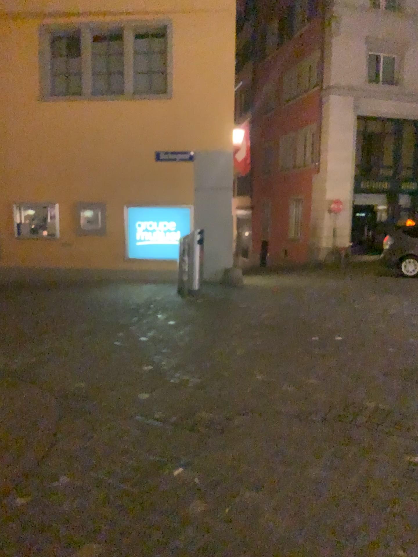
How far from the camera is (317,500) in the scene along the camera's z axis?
242 centimetres

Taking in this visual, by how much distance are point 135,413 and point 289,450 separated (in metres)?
1.20

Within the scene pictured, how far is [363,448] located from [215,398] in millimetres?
1263

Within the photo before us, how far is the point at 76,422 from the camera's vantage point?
3381 millimetres

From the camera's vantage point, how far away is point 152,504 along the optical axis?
2.40 meters

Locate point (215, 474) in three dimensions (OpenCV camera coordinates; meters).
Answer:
(0.04, 1.16, 2.68)

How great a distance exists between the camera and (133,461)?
9.30 feet

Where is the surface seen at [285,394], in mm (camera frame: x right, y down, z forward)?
(641, 1011, 3896)

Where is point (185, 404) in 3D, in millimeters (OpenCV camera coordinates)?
(-181, 1040, 3678)

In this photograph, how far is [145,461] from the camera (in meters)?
2.83

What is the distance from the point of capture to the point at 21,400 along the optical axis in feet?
12.4

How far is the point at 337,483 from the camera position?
2570 millimetres

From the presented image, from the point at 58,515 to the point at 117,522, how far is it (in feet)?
1.03

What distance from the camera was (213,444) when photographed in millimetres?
3049

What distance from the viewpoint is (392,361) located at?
4652 mm
